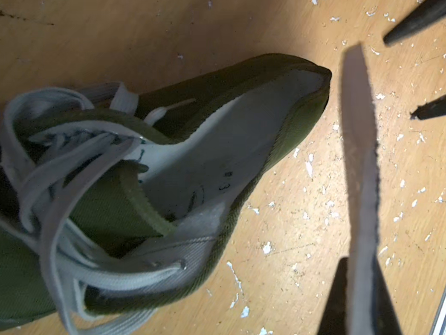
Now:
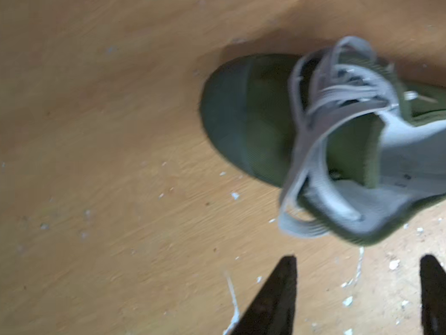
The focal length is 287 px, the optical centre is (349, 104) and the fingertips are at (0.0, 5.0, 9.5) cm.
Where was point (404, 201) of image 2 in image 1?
[222, 209]
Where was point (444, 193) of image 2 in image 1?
[256, 174]
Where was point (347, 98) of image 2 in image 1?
[68, 171]
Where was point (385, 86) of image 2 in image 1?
[114, 126]
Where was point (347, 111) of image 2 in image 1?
[77, 185]
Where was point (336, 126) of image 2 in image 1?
[69, 213]
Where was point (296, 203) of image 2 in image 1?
[92, 312]
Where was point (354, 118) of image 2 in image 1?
[92, 186]
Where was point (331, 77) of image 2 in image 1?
[25, 161]
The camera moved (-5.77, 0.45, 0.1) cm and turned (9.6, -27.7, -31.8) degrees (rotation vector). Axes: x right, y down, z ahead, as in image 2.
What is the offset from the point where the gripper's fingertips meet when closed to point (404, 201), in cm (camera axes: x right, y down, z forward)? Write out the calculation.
In image 1: (222, 209)
Lens distortion: small
Without the rotation = (222, 209) rotated by (-9.6, 27.7, 31.8) degrees = (314, 205)
Shift in x = 314 − 404 = -90 px
Pixels from centre = 314 − 349 = -35 px
Depth = (focal length × move right − pixels from centre × move ahead) / shift = (287 × (-5.77) − (-35) × 0.1) / (-90) = (-1655.99 − (-3.5)) / (-90) = -1652.49 / (-90) = 18.4 cm
Right of the camera ≈ 3.5 cm
Down from the camera ≈ 5.8 cm
Offset = (right, down, depth) − fingertips = (3.5, 5.8, 18.4) − (0.0, 5.0, 9.5) = (3.5, 0.8, 8.9) cm
Would closing now pinch that exact spot? no
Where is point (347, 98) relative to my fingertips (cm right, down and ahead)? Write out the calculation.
In image 1: (68, 171)
Lens distortion: small
Without the rotation = (68, 171) rotated by (-9.6, 27.7, 31.8) degrees = (251, 108)
Shift in x = 251 − 347 = -96 px
Pixels from centre = 251 − 349 = -98 px
Depth = (focal length × move right − pixels from centre × move ahead) / shift = (287 × (-5.77) − (-98) × 0.1) / (-96) = (-1655.99 − (-9.8)) / (-96) = -1646.19 / (-96) = 17.1 cm
Right of the camera = (x − centre x) × depth / focal length = (347 − 349) × 17.1 / 287 = -0.1 cm
Down from the camera = (y − centre y) × depth / focal length = (98 − 104) × 17.1 / 287 = -0.4 cm
Offset = (right, down, depth) − fingertips = (-0.1, -0.4, 17.1) − (0.0, 5.0, 9.5) = (-0.1, -5.4, 7.6) cm
Would closing now pinch that exact spot? no
